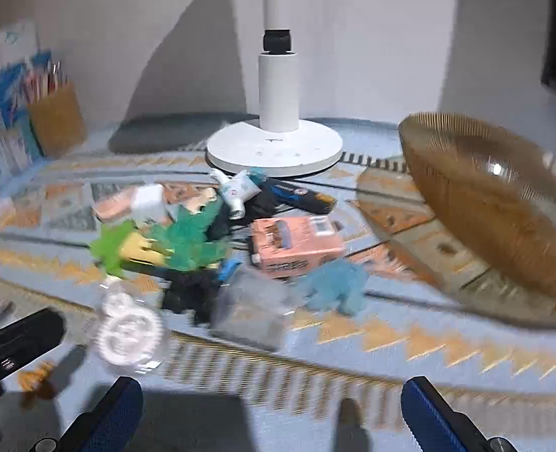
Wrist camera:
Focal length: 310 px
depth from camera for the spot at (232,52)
About 39.7 cm
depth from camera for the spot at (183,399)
About 13.5 cm
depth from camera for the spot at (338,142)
About 34.6 cm
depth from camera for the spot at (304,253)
About 19.4 cm
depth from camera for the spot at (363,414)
About 12.8 cm
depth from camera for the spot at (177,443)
About 11.6 cm
